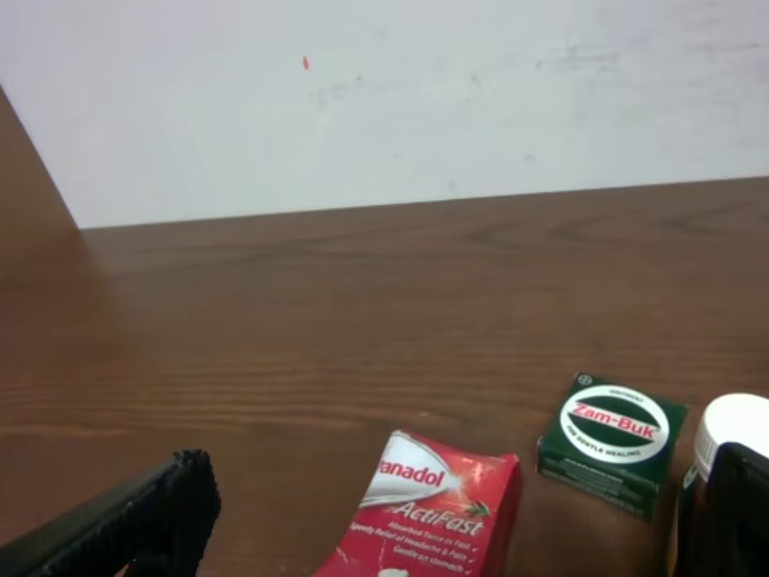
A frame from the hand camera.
the packet gripper-relative location: 3 millimetres left, then 119 millimetres down, then 94 millimetres forward
the box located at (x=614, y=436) forward offset from fingertips along the gripper's pointing direction: 138 millimetres
L/R of the box w.r.t. gripper: Right
